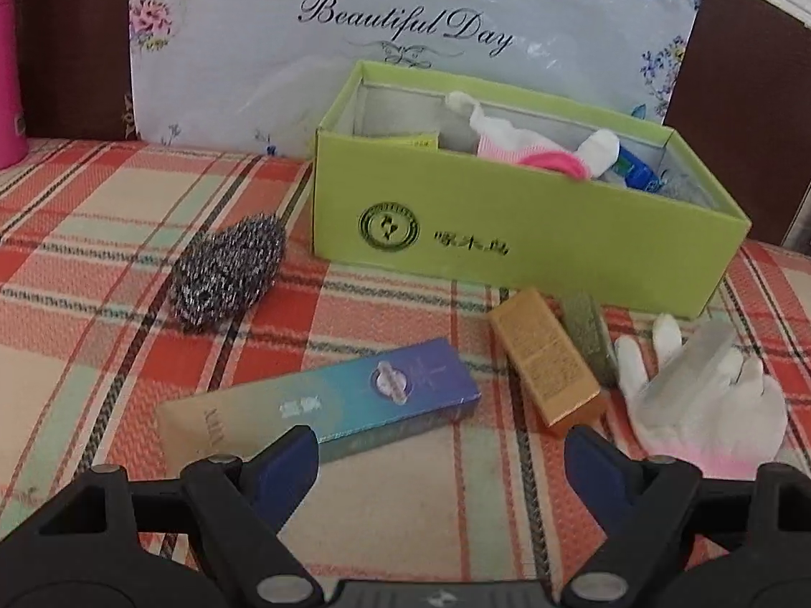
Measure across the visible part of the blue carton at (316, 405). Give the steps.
Physical size ~ 4.2 cm
Edge pixels: (308, 369), (330, 461)
Size in the image = sqrt((330 - 308)**2 + (461 - 369)**2) = 95 px
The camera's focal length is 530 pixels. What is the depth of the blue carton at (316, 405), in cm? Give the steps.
Distance from the camera = focal length * physical size / size in the image = 530 * 4.2 / 95 = 23.4 cm
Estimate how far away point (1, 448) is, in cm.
18.0
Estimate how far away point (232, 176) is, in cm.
39.4
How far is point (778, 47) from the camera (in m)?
0.39
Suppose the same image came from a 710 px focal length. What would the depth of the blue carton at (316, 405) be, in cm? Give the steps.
Distance from the camera = focal length * physical size / size in the image = 710 * 4.2 / 95 = 31.4 cm
